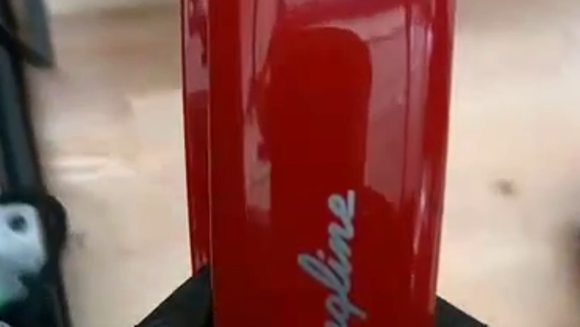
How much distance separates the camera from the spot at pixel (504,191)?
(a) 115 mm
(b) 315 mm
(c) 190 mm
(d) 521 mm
(b) 315 mm
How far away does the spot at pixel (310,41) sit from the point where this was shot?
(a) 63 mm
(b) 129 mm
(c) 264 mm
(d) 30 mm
(a) 63 mm
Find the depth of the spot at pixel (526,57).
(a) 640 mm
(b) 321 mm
(b) 321 mm
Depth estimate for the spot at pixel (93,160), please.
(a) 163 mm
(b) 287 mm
(b) 287 mm
